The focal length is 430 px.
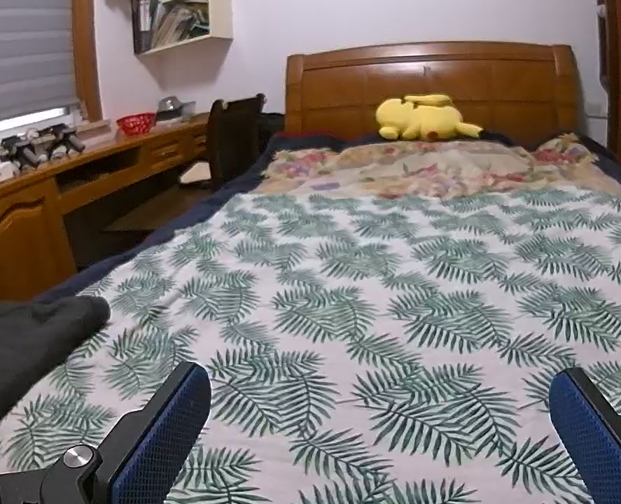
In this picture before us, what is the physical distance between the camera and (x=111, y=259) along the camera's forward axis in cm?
100.5

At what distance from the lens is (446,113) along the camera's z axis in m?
1.732

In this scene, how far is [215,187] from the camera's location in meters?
1.607

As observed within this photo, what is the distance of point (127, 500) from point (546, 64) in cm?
215.9

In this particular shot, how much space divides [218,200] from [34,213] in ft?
2.131

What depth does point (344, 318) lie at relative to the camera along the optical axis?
650 mm

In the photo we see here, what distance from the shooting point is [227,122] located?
156.5cm

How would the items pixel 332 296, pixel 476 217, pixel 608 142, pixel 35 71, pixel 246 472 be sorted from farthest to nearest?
pixel 35 71, pixel 608 142, pixel 476 217, pixel 332 296, pixel 246 472

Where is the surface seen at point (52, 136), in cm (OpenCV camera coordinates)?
(-110.8, -47.2, 154.1)

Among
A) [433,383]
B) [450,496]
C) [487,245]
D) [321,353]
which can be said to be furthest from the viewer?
[487,245]

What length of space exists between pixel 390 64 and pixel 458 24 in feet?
1.321

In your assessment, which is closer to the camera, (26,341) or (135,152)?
(26,341)

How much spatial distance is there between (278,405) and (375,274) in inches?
14.34

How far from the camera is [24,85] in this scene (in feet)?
5.061

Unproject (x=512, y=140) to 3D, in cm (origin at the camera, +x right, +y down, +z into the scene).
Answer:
(83.5, -47.5, 162.2)

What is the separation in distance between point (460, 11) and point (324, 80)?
76.1 centimetres

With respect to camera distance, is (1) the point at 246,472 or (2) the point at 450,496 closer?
(2) the point at 450,496

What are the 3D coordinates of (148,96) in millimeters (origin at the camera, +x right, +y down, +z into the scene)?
(-977, -887, 2285)

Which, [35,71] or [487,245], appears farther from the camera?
[35,71]

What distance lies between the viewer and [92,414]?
0.467 metres

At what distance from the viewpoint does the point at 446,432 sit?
39.8cm

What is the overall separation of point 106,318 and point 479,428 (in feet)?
2.069

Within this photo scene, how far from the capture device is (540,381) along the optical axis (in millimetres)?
431
